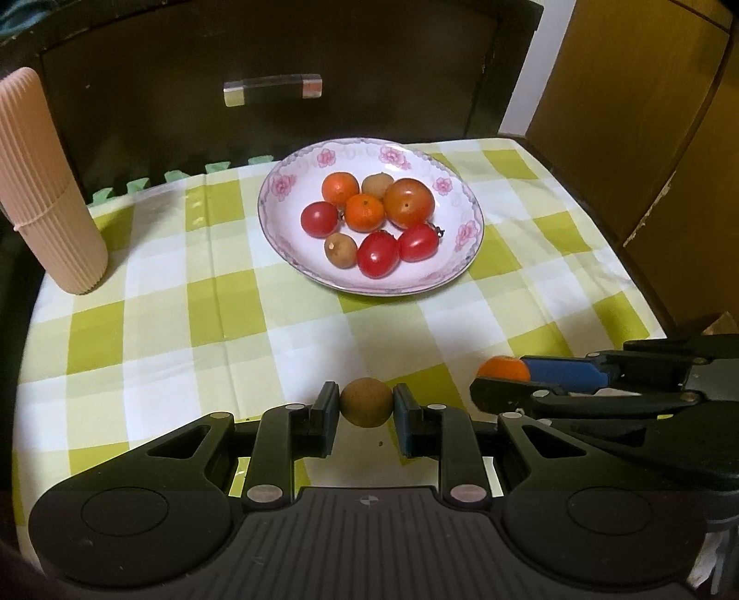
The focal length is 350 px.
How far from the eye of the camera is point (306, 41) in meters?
0.231

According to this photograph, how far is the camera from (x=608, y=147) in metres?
0.587

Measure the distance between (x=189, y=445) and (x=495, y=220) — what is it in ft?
1.041

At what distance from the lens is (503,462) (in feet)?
0.279

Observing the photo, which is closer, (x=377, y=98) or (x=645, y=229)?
(x=377, y=98)

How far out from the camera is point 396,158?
0.309 metres

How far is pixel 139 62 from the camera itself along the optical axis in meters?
0.187

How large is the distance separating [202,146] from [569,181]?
0.832m

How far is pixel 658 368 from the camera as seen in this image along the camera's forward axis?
0.117 meters

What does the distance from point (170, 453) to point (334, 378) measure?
0.147 metres

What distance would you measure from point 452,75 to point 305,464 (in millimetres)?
376

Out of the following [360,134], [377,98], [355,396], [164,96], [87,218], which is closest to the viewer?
[355,396]

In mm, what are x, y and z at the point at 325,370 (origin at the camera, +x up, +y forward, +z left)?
(-37, 220, 28)

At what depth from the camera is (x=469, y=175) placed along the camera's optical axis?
34.0 cm

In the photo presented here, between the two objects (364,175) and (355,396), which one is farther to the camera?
(364,175)

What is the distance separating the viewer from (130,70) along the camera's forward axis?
189 millimetres

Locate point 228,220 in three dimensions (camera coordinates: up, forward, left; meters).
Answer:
(0.080, 0.273, 0.121)

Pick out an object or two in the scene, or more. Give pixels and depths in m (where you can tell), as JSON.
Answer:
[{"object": "ribbed pink plastic cylinder", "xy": [46, 185]}, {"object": "round brown fruit", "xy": [366, 402], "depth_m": 0.141}]
